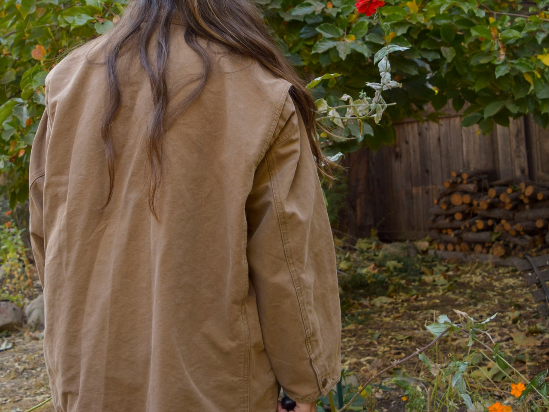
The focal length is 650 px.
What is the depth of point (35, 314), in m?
4.94
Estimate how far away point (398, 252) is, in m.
5.96
